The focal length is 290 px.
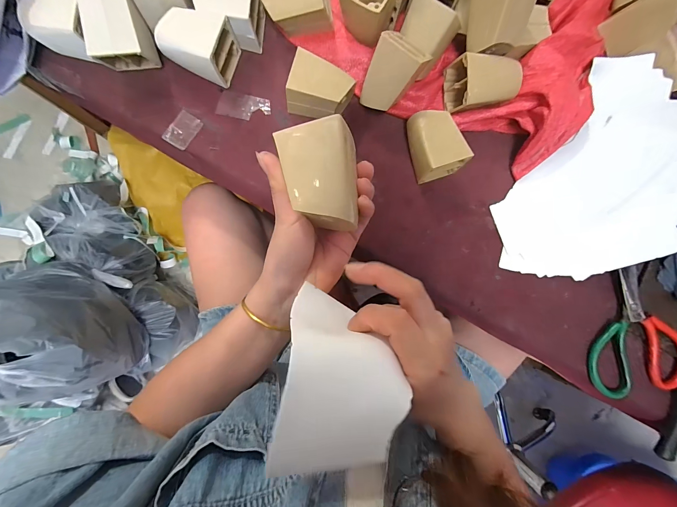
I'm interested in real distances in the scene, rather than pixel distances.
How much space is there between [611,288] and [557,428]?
0.90m

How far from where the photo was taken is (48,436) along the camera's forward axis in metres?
0.19

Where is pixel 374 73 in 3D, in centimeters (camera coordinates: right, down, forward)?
(4.2, -21.0, 34.1)

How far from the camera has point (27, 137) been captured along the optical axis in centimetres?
100.1

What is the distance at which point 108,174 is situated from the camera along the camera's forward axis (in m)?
1.02

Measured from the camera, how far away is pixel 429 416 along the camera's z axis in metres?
0.22

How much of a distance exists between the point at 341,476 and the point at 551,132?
1.379ft

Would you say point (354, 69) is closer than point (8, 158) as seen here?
Yes

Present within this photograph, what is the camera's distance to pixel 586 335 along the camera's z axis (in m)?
0.40

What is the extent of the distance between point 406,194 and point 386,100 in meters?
0.12

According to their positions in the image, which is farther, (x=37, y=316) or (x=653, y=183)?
(x=37, y=316)

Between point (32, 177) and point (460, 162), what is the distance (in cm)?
137.4

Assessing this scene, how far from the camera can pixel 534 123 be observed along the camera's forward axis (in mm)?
367

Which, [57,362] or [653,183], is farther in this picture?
[57,362]

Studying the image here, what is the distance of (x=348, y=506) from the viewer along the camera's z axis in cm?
20.4

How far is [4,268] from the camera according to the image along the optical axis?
0.83 metres

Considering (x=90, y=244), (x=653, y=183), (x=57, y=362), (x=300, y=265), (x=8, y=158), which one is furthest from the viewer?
(x=8, y=158)

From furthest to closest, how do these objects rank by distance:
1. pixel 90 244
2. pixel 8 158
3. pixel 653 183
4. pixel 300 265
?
pixel 8 158 > pixel 90 244 > pixel 653 183 > pixel 300 265

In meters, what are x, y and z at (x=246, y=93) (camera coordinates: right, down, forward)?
(-0.122, -0.213, 0.390)

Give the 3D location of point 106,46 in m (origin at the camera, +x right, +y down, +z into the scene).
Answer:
(-0.259, -0.230, 0.325)

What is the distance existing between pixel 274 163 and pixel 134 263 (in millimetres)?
886

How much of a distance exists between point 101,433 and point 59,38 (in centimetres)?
44.4

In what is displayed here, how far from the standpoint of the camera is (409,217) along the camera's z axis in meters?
0.39
